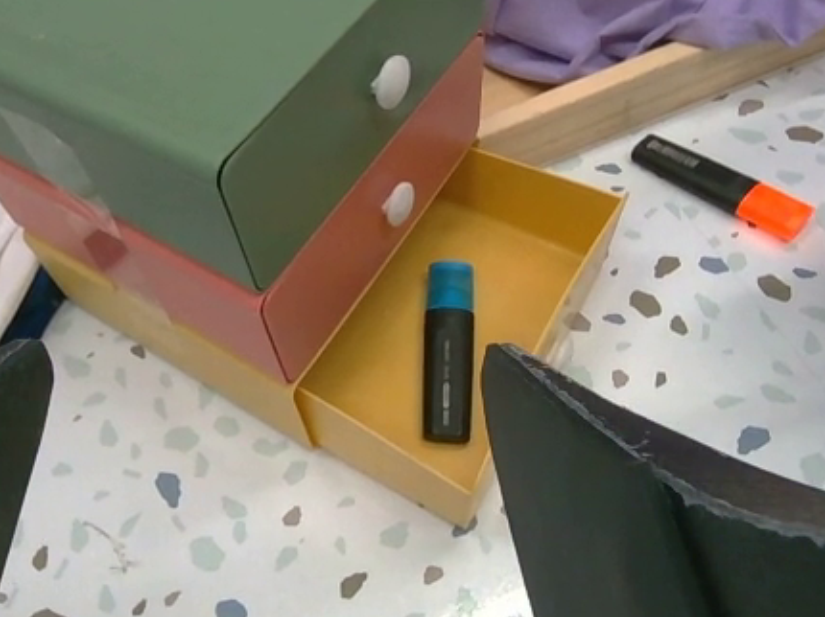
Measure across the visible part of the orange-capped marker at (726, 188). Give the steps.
True size ≈ 10.6 cm
Edges: (637, 144), (803, 227)
Apparent size = √((803 − 637)² + (227 − 144)²) = 186 px
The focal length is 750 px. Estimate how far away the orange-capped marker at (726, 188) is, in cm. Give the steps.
Depth = focal length × true size ÷ apparent size = 750 × 10.6 ÷ 186 = 42.7 cm
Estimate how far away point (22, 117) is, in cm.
29.5
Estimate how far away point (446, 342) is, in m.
0.404
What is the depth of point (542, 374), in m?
0.121
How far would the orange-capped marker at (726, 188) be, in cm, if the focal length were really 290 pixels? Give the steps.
Depth = focal length × true size ÷ apparent size = 290 × 10.6 ÷ 186 = 16.5 cm
